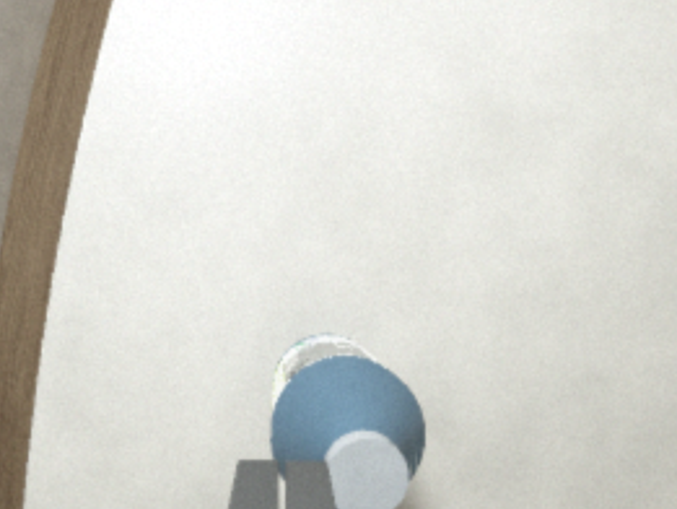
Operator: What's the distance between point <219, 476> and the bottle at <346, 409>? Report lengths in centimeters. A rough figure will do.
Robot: 20 cm
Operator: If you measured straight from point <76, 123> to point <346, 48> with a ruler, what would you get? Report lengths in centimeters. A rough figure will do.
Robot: 76 cm
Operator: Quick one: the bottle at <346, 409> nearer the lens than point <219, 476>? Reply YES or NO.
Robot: YES
